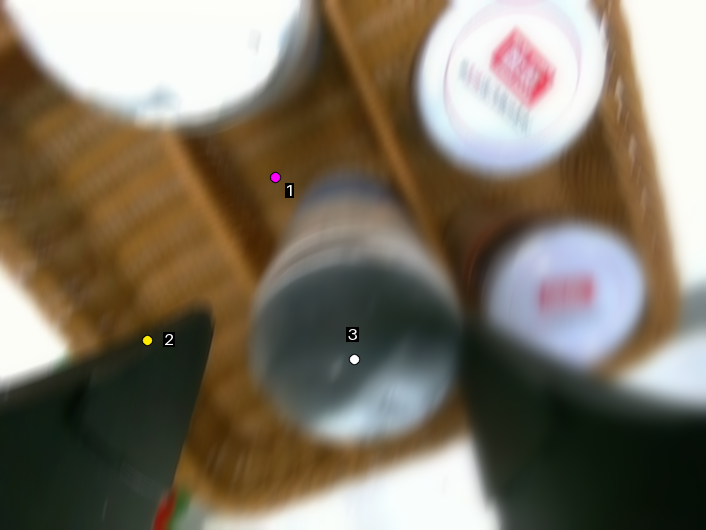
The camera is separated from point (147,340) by 4.4 inches.
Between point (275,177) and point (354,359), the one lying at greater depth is point (275,177).
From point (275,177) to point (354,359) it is 6.3 inches.
